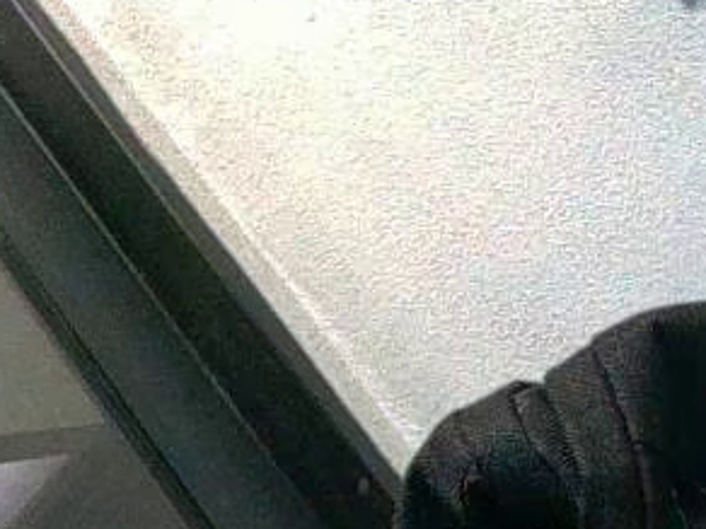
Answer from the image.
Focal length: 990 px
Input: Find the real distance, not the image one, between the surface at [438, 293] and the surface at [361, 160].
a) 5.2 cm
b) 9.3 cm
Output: b) 9.3 cm
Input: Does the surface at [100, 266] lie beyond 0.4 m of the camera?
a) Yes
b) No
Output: a) Yes
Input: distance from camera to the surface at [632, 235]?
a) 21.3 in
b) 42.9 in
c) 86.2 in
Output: a) 21.3 in
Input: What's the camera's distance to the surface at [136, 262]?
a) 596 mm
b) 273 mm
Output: a) 596 mm
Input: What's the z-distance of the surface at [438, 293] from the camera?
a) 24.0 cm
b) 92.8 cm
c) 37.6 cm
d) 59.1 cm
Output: d) 59.1 cm
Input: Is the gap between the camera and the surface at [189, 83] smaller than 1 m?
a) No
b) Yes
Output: b) Yes
